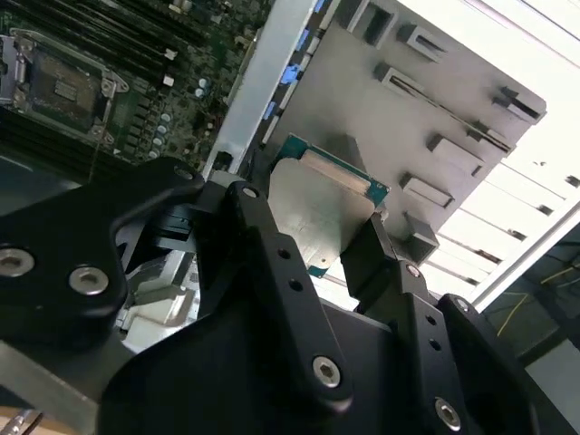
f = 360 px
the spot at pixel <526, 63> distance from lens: 0.321 meters
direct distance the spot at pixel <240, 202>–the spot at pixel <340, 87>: 0.263 meters
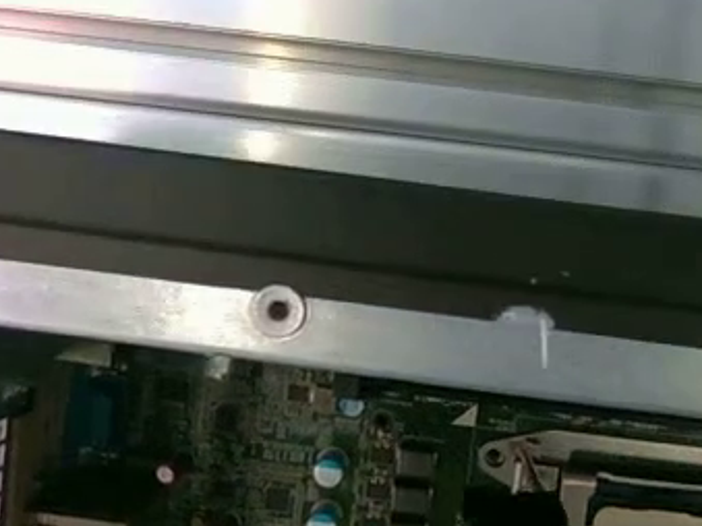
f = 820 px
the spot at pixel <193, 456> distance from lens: 0.243 meters
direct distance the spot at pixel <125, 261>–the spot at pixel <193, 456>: 0.173 meters
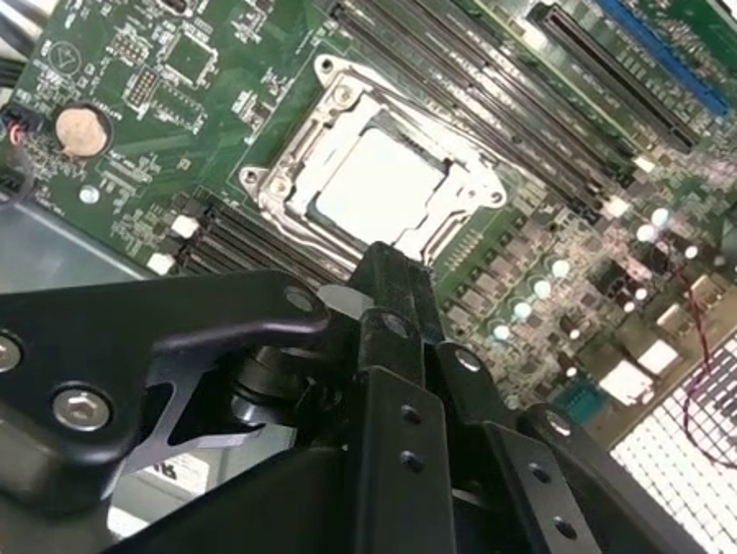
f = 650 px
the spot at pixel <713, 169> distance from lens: 0.304 meters
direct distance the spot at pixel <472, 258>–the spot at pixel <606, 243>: 0.065 meters
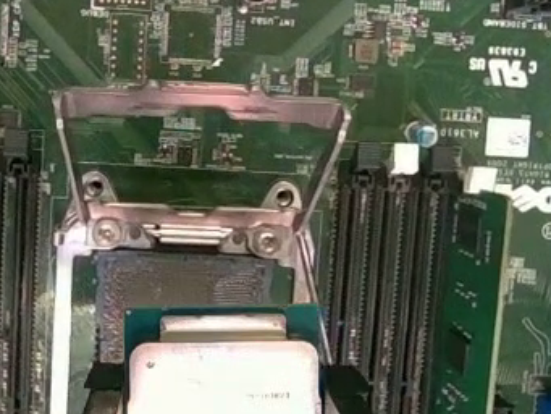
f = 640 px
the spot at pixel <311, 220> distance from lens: 0.196 meters
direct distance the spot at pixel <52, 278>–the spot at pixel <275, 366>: 0.080 meters
